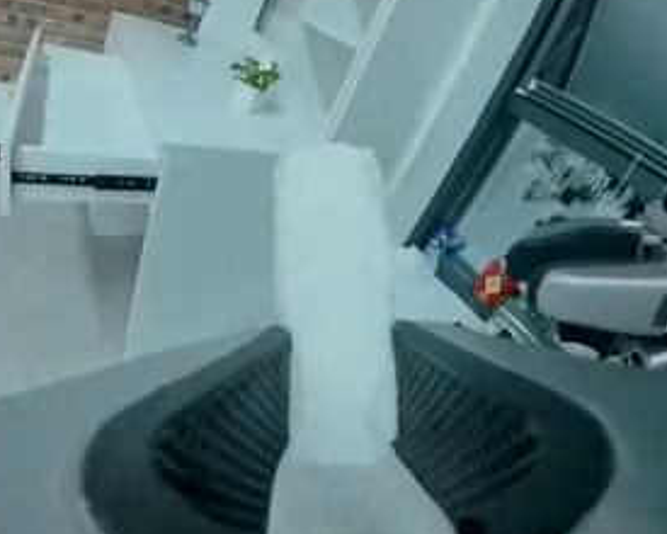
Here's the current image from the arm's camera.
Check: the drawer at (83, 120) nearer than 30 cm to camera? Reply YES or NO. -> NO.
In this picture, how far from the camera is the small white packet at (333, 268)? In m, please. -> Roughly 0.11 m from the viewpoint.
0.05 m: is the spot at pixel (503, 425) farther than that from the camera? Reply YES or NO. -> YES.
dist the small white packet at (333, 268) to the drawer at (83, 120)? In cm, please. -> It comes to 86 cm.
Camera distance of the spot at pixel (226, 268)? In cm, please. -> Approximately 83 cm.
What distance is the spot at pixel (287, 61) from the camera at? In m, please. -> It's 0.85 m away.
